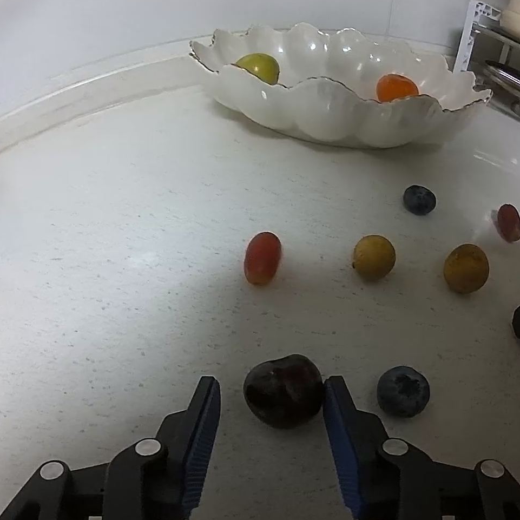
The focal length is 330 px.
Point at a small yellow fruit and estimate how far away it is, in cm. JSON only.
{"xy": [375, 251], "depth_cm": 15.6}
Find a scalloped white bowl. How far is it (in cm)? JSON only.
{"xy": [323, 100], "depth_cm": 17.7}
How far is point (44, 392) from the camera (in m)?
0.128
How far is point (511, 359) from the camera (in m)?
0.140
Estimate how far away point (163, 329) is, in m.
0.150
